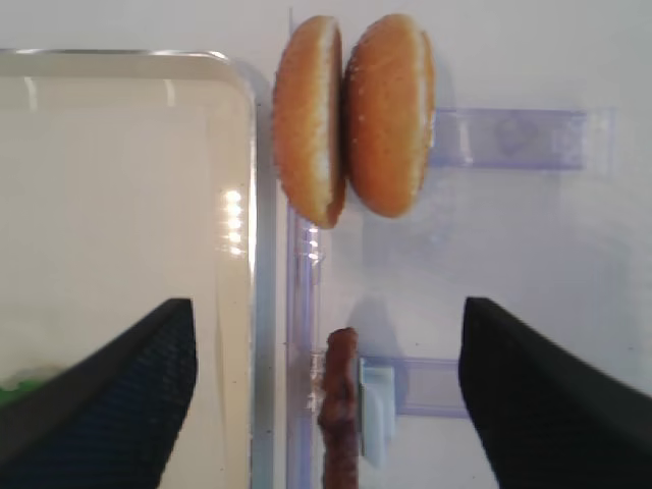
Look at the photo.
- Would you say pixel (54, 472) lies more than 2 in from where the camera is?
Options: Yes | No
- Yes
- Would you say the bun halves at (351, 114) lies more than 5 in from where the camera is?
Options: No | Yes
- Yes
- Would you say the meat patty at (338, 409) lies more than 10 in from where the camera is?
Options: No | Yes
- No
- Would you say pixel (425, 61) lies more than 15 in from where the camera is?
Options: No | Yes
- No
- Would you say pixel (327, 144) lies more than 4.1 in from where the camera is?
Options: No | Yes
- Yes
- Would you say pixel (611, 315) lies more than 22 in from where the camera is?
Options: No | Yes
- No
